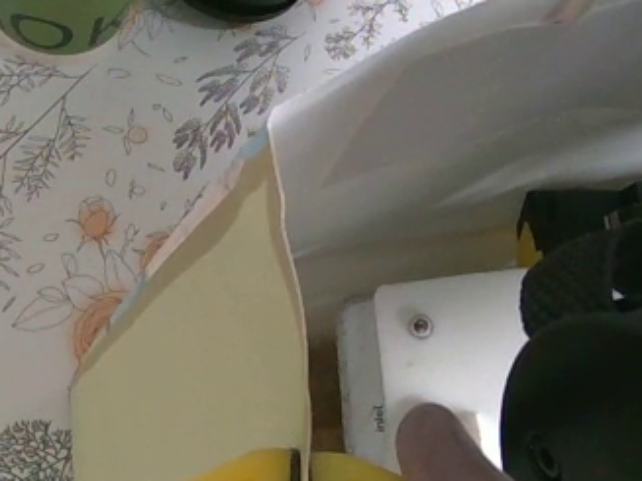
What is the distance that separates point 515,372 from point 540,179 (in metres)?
0.14

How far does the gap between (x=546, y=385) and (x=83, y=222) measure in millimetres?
290

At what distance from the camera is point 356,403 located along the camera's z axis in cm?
18.0

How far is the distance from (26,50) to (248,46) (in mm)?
112

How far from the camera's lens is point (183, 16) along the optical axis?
0.39 metres

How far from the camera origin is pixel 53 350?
32.2cm

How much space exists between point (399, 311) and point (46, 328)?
0.649 ft

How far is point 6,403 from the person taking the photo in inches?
12.19

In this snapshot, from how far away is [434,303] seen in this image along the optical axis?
0.601ft

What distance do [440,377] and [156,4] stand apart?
0.936 feet

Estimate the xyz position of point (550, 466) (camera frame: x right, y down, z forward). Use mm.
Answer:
(26, 25, 88)

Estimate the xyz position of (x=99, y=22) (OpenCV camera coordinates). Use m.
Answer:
(-0.099, -0.097, 0.332)

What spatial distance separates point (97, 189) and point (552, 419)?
11.70 inches

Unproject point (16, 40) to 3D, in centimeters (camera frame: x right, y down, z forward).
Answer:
(-14.1, -9.3, 34.4)

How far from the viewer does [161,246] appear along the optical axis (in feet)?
1.13

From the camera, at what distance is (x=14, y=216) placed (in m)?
0.33

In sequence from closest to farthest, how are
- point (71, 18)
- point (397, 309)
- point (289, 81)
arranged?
point (397, 309) < point (71, 18) < point (289, 81)

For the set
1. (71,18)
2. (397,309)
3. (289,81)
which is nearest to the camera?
(397,309)

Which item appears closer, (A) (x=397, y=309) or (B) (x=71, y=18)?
(A) (x=397, y=309)

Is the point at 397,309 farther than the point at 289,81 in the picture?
No

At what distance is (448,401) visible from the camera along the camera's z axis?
176 mm

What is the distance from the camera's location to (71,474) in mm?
310
